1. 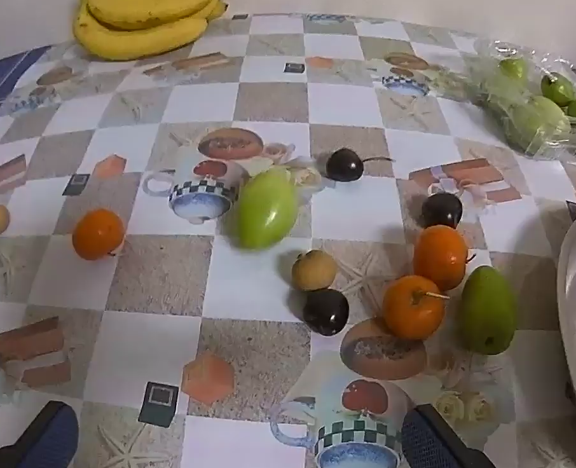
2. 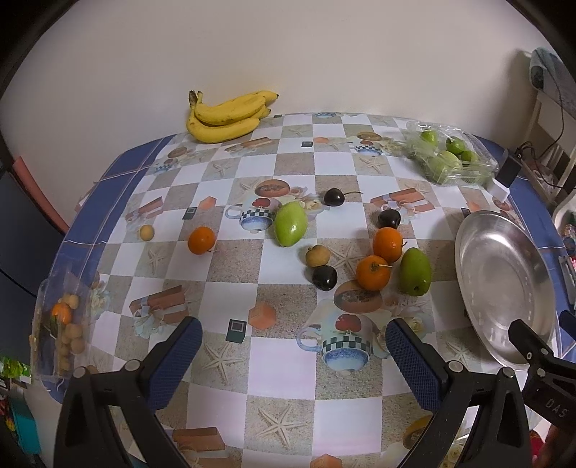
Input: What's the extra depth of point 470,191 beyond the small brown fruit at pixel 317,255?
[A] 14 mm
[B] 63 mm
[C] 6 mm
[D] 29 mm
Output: B
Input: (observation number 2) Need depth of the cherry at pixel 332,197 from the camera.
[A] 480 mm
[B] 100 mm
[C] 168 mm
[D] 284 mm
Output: D
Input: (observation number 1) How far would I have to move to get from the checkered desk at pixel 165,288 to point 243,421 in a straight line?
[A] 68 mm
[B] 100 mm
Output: B
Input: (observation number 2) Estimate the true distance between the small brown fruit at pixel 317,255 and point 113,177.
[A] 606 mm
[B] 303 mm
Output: A
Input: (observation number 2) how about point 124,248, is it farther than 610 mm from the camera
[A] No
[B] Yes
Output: A
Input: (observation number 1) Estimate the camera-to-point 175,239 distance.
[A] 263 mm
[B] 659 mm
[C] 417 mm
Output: A
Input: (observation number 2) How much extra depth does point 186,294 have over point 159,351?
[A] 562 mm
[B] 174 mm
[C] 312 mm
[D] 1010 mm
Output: B
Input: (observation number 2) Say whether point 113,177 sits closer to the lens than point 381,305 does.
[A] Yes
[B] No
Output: B
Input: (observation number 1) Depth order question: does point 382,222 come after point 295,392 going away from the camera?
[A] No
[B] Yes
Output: B
